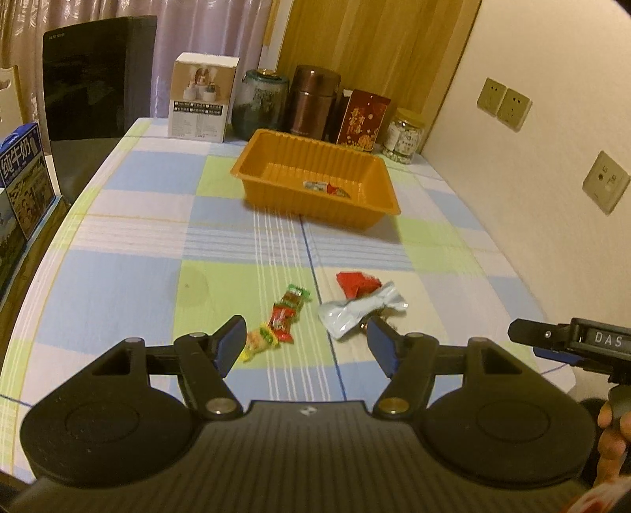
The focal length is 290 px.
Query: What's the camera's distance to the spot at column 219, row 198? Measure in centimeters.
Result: 48 cm
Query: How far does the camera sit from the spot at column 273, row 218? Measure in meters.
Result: 0.47 m
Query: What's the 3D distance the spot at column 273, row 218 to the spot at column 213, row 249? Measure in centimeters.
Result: 12 cm
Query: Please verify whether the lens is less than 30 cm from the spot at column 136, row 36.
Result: nope
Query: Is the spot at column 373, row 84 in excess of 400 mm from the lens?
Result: yep
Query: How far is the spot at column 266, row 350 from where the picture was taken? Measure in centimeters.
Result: 30 cm
